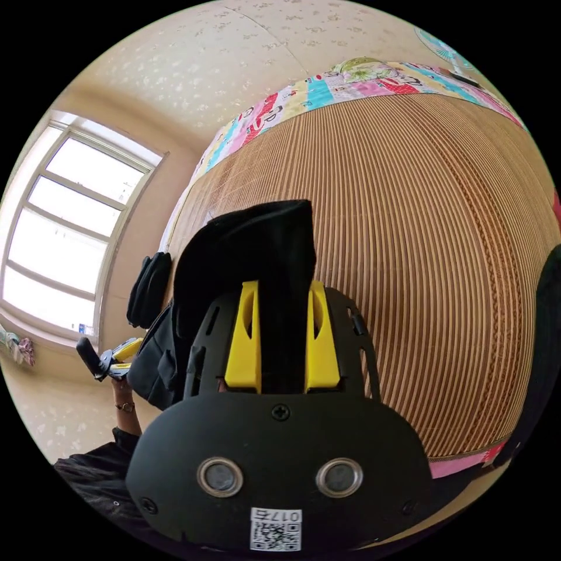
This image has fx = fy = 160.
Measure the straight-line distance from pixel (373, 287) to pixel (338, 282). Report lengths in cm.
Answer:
About 4.8 cm apart.
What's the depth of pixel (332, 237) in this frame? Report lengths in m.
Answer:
Estimated at 0.240 m.
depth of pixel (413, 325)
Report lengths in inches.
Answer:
Roughly 6.0 in from the viewpoint.
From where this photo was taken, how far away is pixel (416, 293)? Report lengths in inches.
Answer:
It's about 6.3 in away.
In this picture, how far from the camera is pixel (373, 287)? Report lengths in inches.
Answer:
Depth: 7.5 in.
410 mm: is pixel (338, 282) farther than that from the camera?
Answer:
no
